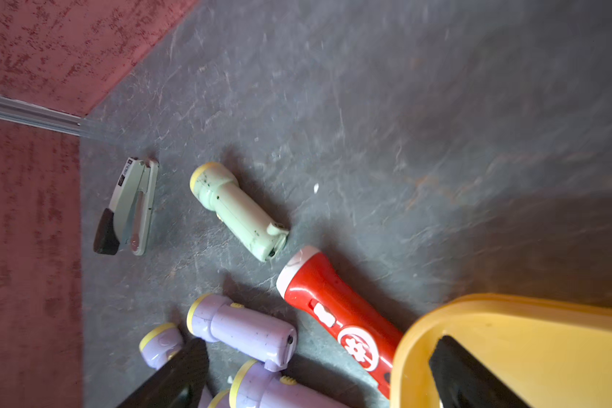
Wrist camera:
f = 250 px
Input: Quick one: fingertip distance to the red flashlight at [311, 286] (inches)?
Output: 3.7 in.
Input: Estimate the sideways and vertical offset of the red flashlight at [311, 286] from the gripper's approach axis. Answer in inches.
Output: Left by 0.3 in, then down by 1.7 in.
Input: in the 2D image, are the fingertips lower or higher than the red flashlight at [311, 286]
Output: Lower.
